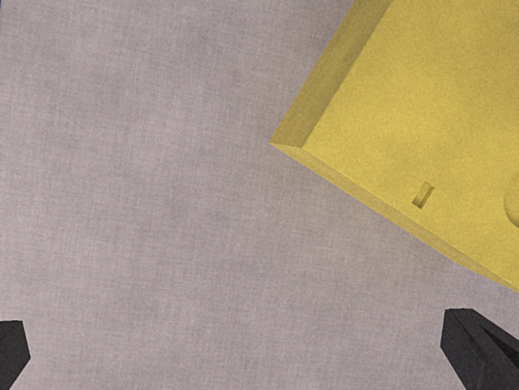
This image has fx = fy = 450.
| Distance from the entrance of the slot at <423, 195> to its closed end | 0.4 centimetres |
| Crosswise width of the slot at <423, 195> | 0.6 centimetres |
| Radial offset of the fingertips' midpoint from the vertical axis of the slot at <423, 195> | 10.1 centimetres |
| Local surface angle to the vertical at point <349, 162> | 90° |
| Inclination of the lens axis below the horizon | 76° |
